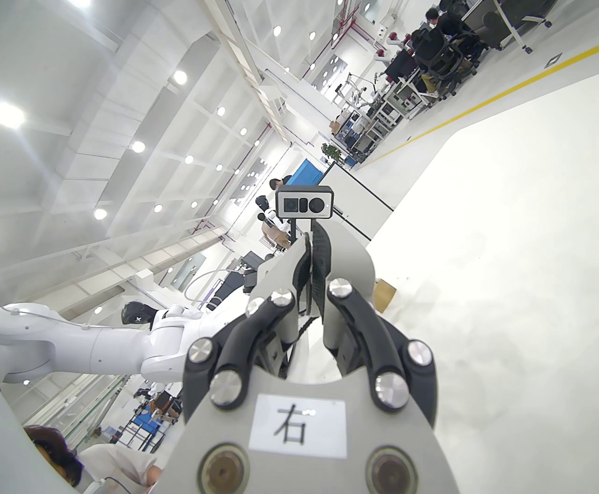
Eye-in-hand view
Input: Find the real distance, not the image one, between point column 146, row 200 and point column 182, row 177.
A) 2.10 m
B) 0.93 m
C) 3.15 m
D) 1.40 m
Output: B
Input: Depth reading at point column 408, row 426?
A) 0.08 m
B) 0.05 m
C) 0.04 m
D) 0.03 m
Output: B
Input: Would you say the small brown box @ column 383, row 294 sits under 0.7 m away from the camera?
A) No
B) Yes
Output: B
